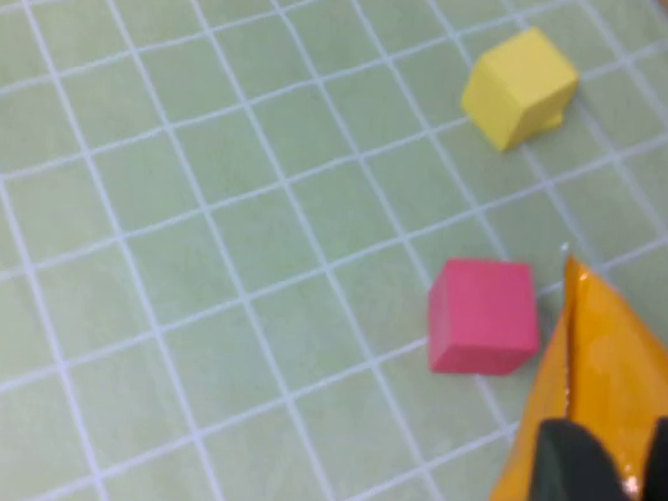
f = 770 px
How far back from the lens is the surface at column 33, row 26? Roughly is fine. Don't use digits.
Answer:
Three hundred eighty-four millimetres.
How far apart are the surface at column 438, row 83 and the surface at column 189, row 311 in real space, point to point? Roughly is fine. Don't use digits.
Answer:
One hundred seventy-one millimetres.
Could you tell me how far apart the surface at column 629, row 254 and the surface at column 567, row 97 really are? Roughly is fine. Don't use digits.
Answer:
Seventy-nine millimetres.
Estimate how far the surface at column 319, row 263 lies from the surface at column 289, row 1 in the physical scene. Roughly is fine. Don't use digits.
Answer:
One hundred forty-nine millimetres.
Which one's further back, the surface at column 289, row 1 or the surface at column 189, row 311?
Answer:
The surface at column 289, row 1.
